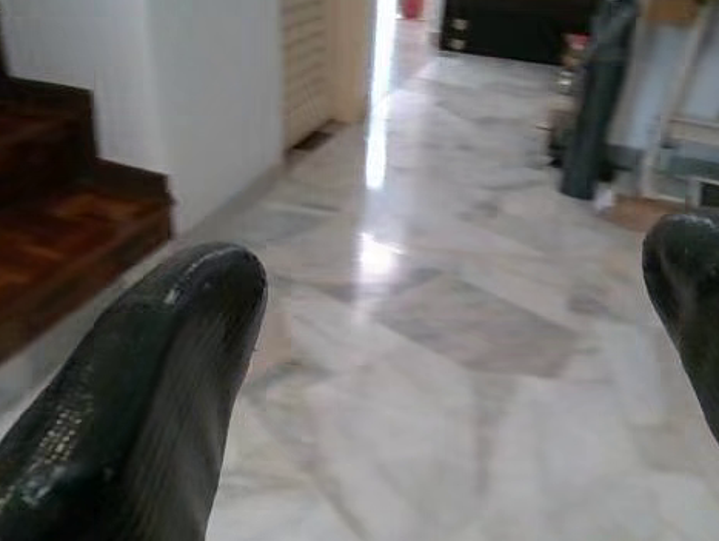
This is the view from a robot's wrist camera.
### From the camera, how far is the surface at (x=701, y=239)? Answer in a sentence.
Along the camera's viewing axis, the surface at (x=701, y=239) is 8.6 centimetres out.

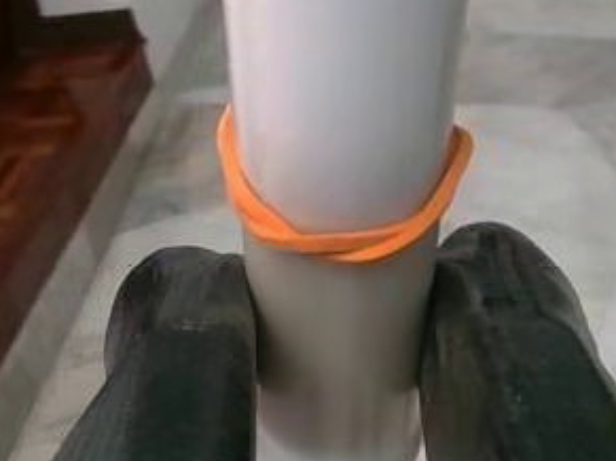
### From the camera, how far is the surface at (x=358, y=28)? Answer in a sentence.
Along the camera's viewing axis, the surface at (x=358, y=28) is 6.5 centimetres out.

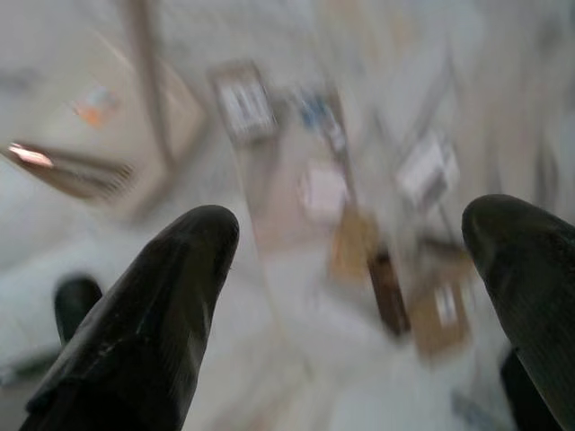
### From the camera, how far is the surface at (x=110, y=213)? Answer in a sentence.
Along the camera's viewing axis, the surface at (x=110, y=213) is 62.7 centimetres out.

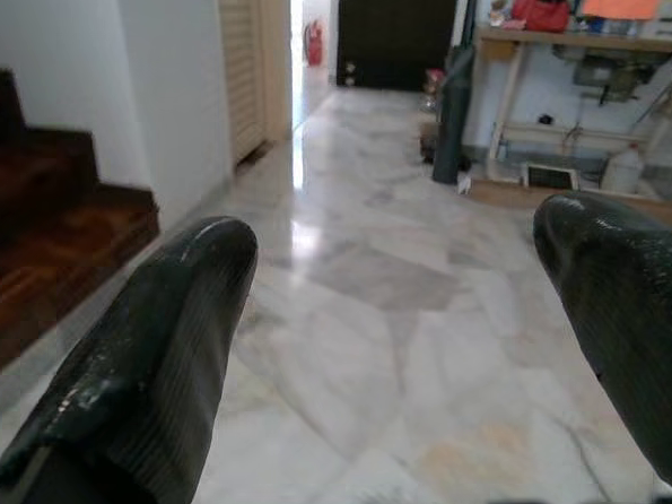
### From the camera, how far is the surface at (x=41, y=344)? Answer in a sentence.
Along the camera's viewing axis, the surface at (x=41, y=344) is 112.3 centimetres out.

